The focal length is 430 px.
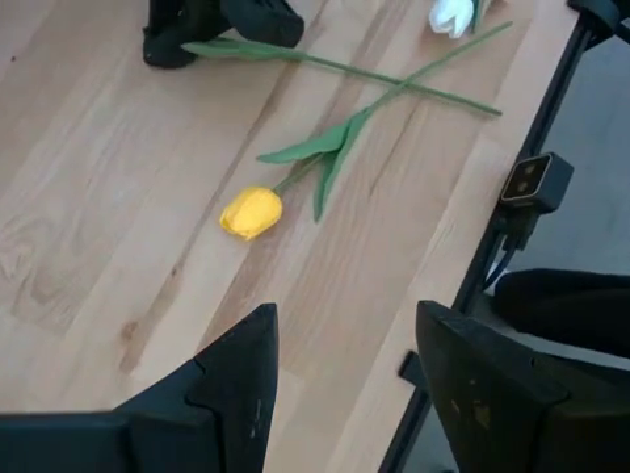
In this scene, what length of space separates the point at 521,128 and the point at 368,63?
0.550 feet

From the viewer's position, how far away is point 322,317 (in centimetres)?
36.3

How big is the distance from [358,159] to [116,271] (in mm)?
225

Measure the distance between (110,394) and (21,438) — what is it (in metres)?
0.334

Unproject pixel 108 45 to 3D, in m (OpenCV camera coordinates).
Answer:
(-0.171, -0.157, 0.345)

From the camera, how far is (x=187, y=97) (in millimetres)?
355

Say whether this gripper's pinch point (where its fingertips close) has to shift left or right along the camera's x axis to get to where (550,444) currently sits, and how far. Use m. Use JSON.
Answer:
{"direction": "right", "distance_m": 0.024}

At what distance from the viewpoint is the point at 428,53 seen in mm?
409

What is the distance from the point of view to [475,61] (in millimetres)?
420

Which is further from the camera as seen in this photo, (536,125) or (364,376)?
(536,125)

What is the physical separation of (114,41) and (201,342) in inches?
10.14

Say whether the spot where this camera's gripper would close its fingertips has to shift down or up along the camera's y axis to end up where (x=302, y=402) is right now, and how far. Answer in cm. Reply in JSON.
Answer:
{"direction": "down", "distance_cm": 11.9}

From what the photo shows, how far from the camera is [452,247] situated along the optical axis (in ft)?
1.299

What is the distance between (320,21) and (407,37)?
0.278ft

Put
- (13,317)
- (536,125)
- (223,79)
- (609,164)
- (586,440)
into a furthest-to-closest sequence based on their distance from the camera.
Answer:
(609,164), (536,125), (223,79), (13,317), (586,440)

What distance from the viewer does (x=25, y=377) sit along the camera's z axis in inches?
12.21

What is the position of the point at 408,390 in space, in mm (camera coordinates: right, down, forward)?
(82, 136, 374)

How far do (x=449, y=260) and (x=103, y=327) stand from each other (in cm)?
30.1

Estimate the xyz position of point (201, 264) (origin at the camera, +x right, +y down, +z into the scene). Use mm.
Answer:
(-93, 23, 345)

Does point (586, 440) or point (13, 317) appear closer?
point (586, 440)

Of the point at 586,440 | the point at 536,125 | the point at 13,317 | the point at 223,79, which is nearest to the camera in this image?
the point at 586,440

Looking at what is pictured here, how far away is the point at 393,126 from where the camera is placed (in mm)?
394

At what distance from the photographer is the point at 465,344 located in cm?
8.0

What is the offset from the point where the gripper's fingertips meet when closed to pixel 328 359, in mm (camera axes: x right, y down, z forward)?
(4, 84, 252)

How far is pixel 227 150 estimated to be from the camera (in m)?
0.358

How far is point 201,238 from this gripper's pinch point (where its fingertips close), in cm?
25.9

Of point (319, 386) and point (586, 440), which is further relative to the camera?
point (319, 386)
